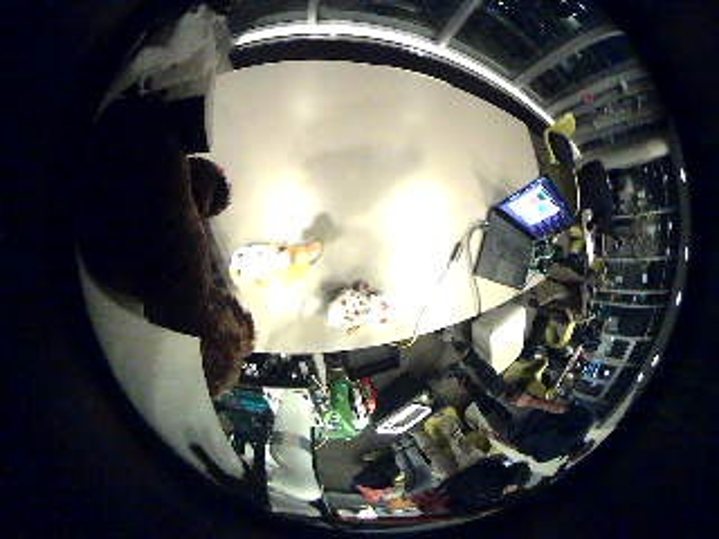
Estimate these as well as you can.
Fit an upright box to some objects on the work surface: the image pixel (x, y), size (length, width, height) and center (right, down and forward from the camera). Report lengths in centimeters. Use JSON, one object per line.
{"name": "orange and white plush toy", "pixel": [255, 261], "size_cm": [21.3, 7.9, 8.4], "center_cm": [-18.8, -1.7, 37.3]}

